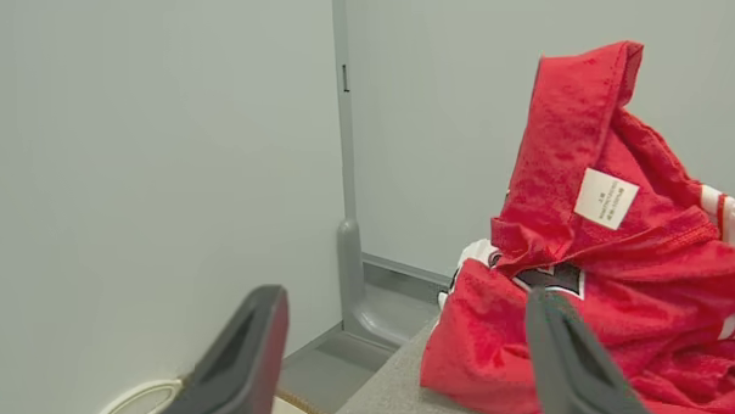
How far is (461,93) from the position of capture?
36.40 inches

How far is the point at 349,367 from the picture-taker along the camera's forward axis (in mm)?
914

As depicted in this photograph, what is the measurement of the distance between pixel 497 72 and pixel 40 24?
593 millimetres

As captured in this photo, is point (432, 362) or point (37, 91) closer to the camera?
point (432, 362)

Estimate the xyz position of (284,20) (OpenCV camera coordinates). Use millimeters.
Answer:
(-94, -211, 707)

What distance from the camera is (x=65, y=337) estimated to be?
21.87 inches

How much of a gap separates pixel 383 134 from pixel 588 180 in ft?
2.363

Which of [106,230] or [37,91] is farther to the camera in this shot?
[106,230]

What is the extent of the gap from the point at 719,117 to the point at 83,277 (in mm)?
743

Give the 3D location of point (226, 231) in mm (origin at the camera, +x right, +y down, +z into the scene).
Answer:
(-161, 29, 692)

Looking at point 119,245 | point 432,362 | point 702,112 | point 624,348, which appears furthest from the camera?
point 702,112

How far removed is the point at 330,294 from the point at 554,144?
0.589 metres

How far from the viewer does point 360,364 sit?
924 mm

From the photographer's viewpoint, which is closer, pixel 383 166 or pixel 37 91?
pixel 37 91

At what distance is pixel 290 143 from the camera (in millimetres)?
749

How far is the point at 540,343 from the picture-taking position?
9.4cm

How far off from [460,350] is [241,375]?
10.21 inches

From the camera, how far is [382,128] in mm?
1027

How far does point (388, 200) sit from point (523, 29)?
37.0cm

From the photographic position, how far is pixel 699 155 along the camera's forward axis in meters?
0.757

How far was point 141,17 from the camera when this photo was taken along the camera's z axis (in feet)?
1.845

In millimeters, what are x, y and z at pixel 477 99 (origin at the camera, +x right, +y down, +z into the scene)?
(166, -160, 912)

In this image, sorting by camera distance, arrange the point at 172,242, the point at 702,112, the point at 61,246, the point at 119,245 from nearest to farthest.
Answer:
the point at 61,246, the point at 119,245, the point at 172,242, the point at 702,112
